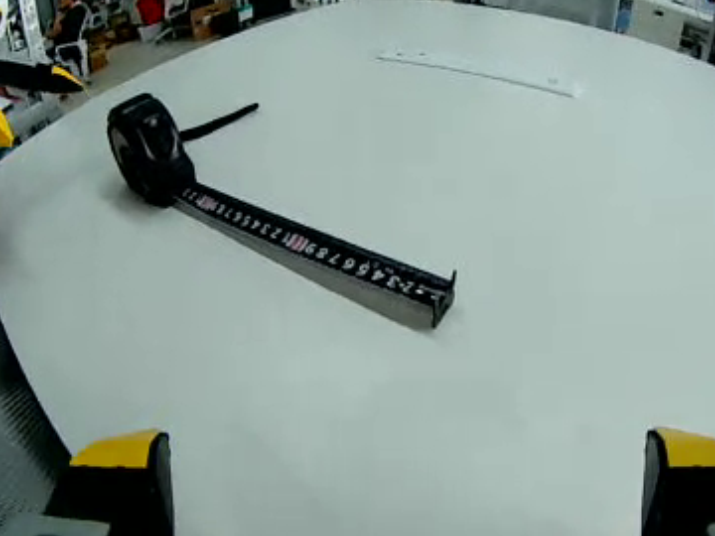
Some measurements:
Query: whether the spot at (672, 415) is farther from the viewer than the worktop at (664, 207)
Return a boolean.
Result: false
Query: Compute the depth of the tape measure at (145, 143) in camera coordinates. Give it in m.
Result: ~0.291 m
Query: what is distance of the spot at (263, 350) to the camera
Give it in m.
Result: ~0.218 m
